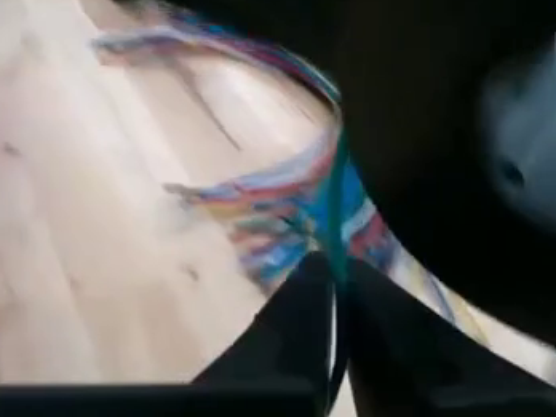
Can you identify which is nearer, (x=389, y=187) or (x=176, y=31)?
(x=389, y=187)

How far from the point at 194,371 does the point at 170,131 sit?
0.18 metres

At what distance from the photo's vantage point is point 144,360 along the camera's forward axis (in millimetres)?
227

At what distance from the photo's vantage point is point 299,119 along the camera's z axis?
0.41 metres

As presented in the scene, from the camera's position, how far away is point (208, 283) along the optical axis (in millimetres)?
267

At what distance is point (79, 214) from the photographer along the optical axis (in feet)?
0.91

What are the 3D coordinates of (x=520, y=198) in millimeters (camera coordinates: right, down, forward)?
(30, -1, 63)

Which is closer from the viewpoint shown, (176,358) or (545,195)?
(545,195)

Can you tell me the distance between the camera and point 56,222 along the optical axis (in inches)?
10.60

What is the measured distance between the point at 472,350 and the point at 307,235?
0.756 feet

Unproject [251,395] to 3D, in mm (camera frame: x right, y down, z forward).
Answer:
(-2, 13, 35)

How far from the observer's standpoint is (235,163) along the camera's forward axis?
0.34m

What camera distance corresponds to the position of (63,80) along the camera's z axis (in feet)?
1.18

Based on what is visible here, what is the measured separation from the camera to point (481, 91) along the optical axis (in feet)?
0.20

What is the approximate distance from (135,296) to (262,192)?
10.8 cm

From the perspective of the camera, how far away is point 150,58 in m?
0.41

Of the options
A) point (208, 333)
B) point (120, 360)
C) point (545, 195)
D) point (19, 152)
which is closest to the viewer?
point (545, 195)

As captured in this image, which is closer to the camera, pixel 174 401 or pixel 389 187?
pixel 174 401

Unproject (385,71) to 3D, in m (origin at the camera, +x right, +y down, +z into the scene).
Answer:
(0.014, -0.017, 0.064)

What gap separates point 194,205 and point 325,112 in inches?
6.68

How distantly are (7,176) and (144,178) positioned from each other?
7.3cm

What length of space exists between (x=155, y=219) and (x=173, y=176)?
40 mm

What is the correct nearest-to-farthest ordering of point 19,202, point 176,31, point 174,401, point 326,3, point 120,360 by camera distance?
point 174,401 < point 326,3 < point 120,360 < point 19,202 < point 176,31
